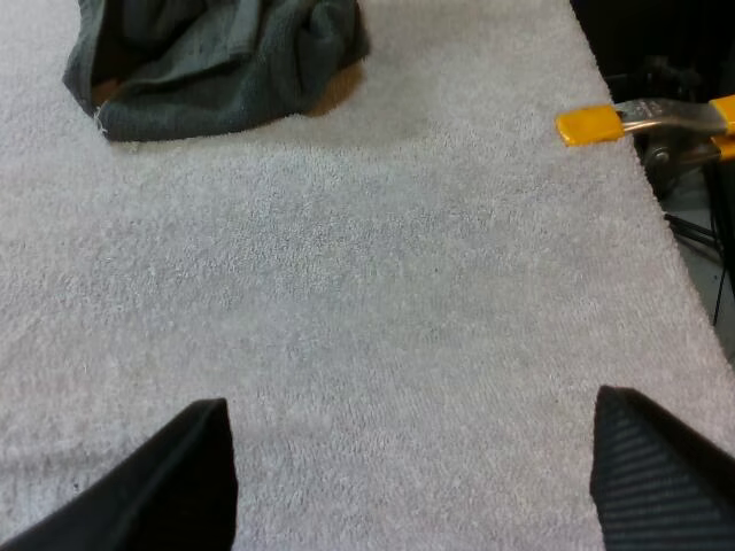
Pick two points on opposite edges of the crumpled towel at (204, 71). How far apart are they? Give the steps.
Physical span ≈ 16.9 cm
Opposite edges: (64, 71), (337, 71)
Span in pixels = 337 - 64 = 273 px
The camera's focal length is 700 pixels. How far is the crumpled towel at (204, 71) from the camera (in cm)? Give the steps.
Depth = focal length × physical span / span in pixels = 700 × 16.9 / 273 = 43.3 cm
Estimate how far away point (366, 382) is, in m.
0.32
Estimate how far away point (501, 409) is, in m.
0.30
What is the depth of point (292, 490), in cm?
28.6
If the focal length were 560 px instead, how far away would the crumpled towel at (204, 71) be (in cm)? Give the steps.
Depth = focal length × physical span / span in pixels = 560 × 16.9 / 273 = 34.7 cm
